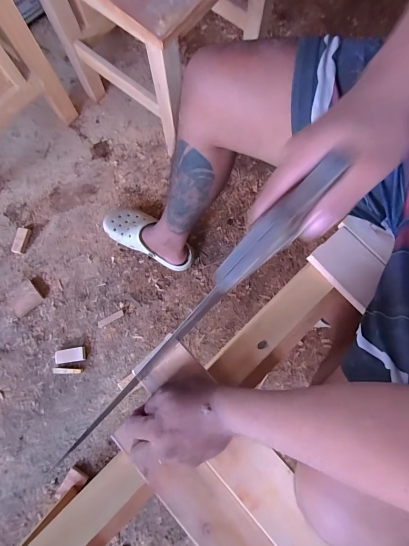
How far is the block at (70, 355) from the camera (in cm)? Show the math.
Opposite edges: (54, 357), (85, 353)
Actual size ~ 8.7 cm
Apparent size = sqrt((85 - 54)**2 + (357 - 353)**2) = 31 px
Focal length ~ 300 px
Distance from the camera = focal length * actual size / apparent size = 300 * 8.7 / 31 = 84.2 cm
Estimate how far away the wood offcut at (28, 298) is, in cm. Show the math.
Opposite edges: (39, 279), (17, 317)
Actual size ~ 12.4 cm
Apparent size = sqrt((39 - 17)**2 + (317 - 279)**2) = 44 px
Distance from the camera = focal length * actual size / apparent size = 300 * 12.4 / 44 = 84.5 cm
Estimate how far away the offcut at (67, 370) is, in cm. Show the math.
Opposite edges: (52, 370), (82, 371)
Actual size ~ 8.1 cm
Apparent size = sqrt((82 - 52)**2 + (371 - 370)**2) = 30 px
Distance from the camera = focal length * actual size / apparent size = 300 * 8.1 / 30 = 81.0 cm
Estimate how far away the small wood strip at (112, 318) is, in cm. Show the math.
Opposite edges: (98, 325), (123, 311)
Actual size ~ 8.2 cm
Apparent size = sqrt((123 - 98)**2 + (325 - 311)**2) = 29 px
Distance from the camera = focal length * actual size / apparent size = 300 * 8.2 / 29 = 84.8 cm
